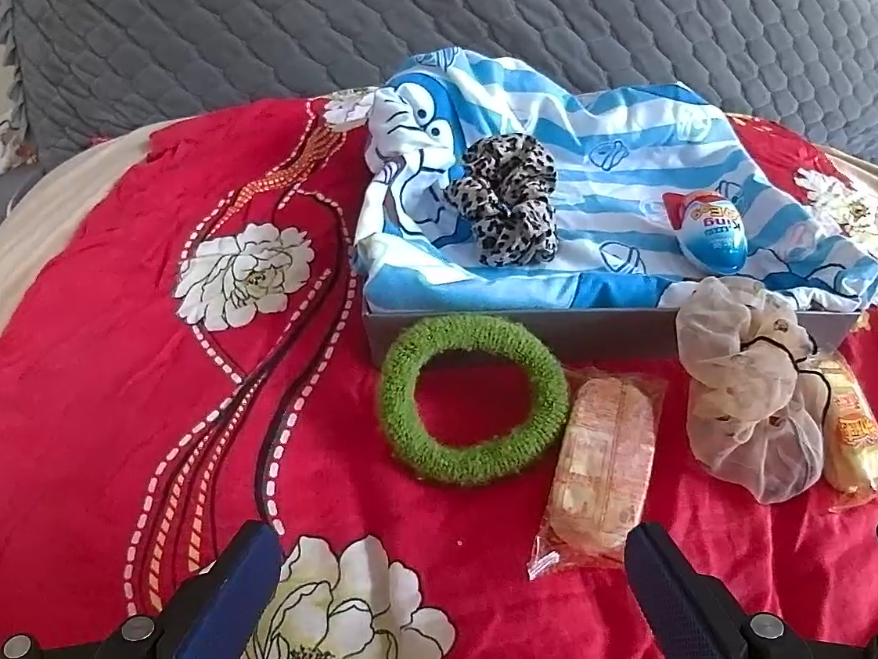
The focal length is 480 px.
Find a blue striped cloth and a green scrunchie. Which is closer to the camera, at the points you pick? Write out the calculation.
Blue striped cloth: at (621, 225), depth ≈ 31.2 cm
Green scrunchie: at (403, 367), depth ≈ 19.5 cm
Compare the depths: 19.5 < 31.2
Closer: green scrunchie
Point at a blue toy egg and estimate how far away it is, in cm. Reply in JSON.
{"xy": [712, 225], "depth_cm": 25.4}
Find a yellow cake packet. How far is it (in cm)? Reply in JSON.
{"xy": [852, 437], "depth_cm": 18.3}
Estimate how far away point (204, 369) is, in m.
0.222
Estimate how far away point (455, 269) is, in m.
0.214
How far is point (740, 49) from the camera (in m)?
0.491
